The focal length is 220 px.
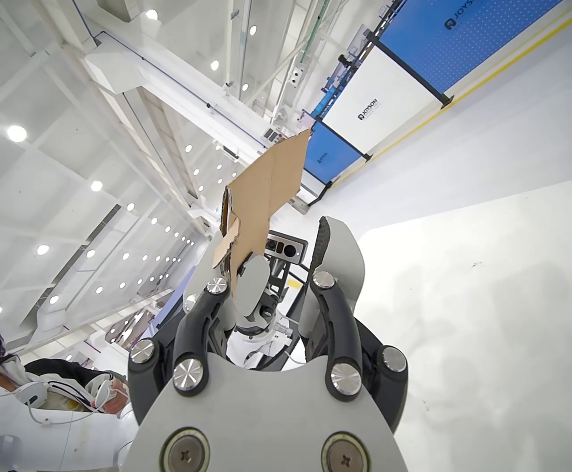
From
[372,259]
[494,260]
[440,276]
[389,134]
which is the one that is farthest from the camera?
[389,134]

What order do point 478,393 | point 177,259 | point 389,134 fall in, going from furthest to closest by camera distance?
point 177,259 → point 389,134 → point 478,393

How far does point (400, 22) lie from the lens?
1934mm

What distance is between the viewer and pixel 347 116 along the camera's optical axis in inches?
130.01

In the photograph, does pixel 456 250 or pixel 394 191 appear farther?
pixel 394 191

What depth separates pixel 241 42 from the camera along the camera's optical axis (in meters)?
4.01

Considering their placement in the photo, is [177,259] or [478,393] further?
[177,259]

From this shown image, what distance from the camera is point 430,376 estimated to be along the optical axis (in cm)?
27.0

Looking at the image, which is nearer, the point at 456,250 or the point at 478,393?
the point at 478,393

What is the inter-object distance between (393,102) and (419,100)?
314 mm

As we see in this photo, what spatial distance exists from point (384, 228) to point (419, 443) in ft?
1.58

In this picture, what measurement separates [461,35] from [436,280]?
2.71 metres

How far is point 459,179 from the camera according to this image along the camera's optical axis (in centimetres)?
144.9

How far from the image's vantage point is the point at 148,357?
0.224 feet

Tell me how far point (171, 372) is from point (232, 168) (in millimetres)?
6500

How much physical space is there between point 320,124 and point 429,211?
272.0cm

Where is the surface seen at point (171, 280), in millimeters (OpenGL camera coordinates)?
(-2914, -1536, -6233)

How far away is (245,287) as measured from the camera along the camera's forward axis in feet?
0.63

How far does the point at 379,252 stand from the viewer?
0.56 metres

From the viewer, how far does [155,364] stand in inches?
2.63

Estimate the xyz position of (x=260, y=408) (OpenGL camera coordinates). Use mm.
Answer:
(-3, -46, -52)

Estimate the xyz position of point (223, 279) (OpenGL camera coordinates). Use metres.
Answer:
(-0.022, -0.023, -0.093)

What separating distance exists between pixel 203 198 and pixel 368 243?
6126mm
